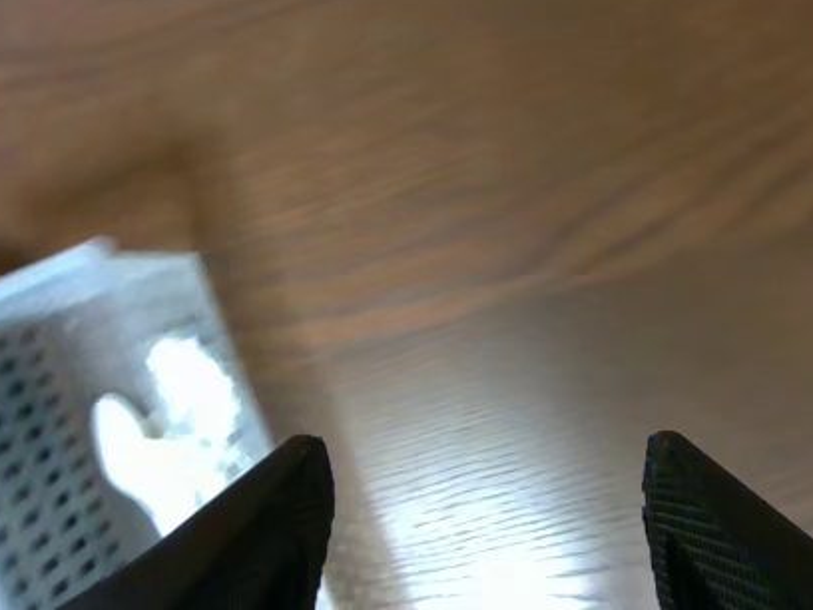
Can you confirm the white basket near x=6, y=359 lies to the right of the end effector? no
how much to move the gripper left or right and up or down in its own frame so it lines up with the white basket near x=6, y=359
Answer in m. left: 0.262 m; down: 0.133 m
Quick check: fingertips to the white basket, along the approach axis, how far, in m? 0.224 m
